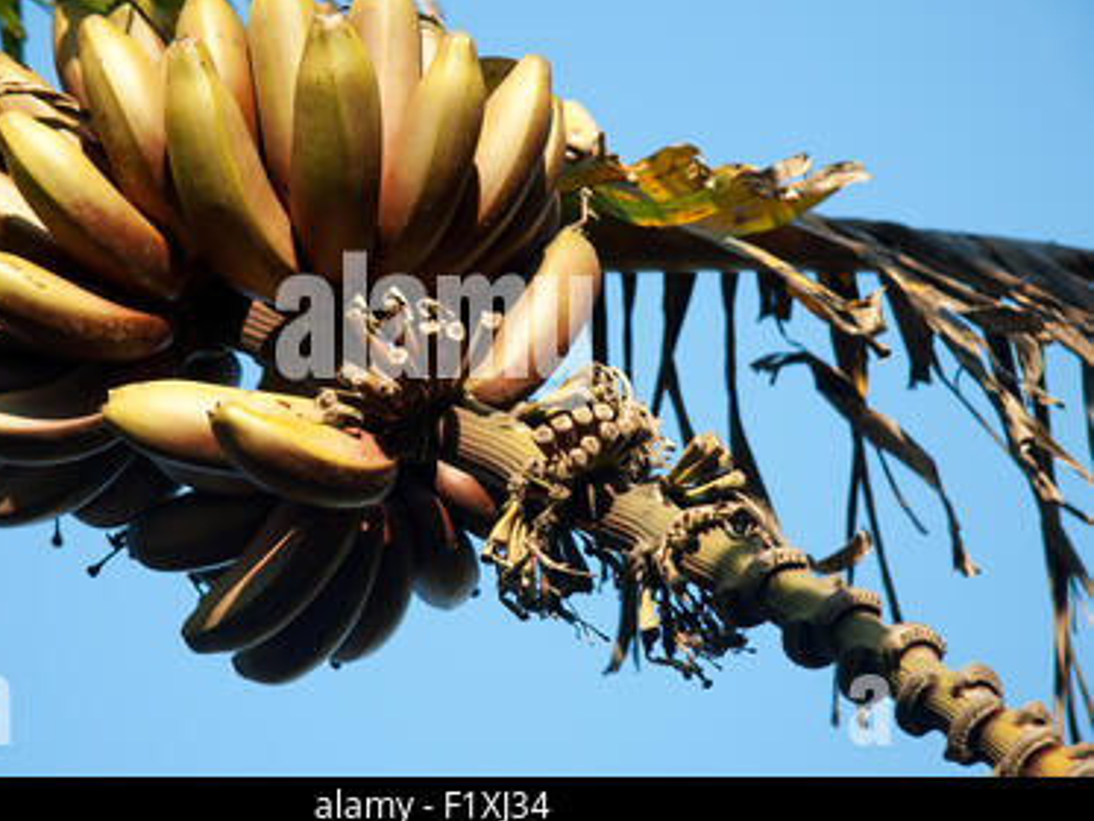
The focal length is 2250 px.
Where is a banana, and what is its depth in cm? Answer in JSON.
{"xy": [335, 148], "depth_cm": 118.6}
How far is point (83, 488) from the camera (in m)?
1.290
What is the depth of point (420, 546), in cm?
127.7
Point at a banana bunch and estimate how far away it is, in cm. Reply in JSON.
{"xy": [203, 224], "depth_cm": 120.3}
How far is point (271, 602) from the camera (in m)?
1.220
